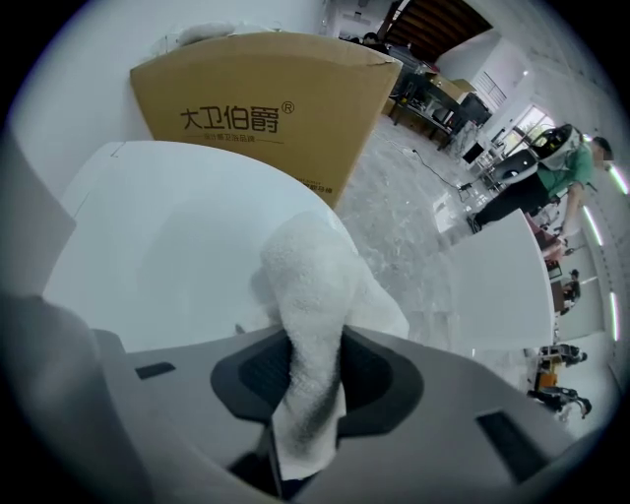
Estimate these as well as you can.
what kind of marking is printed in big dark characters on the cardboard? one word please writing
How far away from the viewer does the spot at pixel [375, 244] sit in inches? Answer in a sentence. The z-distance from the camera to the spot at pixel [375, 244] is 29.2 inches.
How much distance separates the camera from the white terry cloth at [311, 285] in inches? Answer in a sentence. From the lens, the white terry cloth at [311, 285] is about 4.1 inches away.
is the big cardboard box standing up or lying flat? standing up
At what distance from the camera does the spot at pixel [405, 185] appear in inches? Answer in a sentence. The spot at pixel [405, 185] sits 41.1 inches from the camera.
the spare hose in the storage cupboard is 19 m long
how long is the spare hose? the spare hose is 19 m long.
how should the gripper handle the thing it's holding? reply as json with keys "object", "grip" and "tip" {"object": "white cloth", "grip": "firm pinch on the bunched fabric", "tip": "keep it clear of the finger joints so it doesn't snag"}
